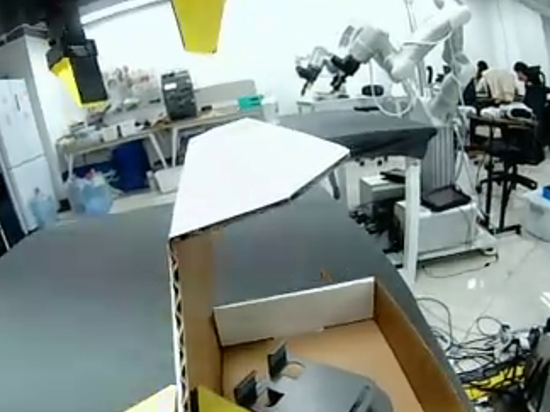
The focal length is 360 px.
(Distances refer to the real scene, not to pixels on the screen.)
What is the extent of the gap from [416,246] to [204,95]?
376.2 cm

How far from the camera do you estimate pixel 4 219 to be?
3.112 m

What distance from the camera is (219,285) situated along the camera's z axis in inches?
15.06

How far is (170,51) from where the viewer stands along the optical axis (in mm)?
4486

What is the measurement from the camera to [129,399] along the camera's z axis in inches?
8.83

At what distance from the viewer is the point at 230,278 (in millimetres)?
396

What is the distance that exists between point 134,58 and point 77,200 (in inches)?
87.16

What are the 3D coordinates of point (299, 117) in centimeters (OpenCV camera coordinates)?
(15.3, -50.1, 200.6)

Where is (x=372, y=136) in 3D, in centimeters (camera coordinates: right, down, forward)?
(38.7, -27.5, 135.3)

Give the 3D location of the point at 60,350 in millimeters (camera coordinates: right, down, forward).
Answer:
(-208, 141, 286)

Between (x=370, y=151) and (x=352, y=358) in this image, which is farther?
(x=370, y=151)

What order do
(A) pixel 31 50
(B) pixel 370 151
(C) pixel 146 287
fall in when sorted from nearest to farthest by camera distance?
(C) pixel 146 287
(B) pixel 370 151
(A) pixel 31 50

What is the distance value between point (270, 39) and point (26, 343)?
16.178 ft

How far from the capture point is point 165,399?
0.299 feet

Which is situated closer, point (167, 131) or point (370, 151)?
point (370, 151)

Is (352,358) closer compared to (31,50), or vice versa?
(352,358)

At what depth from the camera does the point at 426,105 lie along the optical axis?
180.4cm

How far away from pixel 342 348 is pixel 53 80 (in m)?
5.483

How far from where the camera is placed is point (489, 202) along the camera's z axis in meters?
1.975

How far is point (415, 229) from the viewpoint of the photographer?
1590 millimetres

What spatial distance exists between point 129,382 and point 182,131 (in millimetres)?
4456

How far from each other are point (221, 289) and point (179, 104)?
4307 mm

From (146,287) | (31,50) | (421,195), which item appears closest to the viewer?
(146,287)
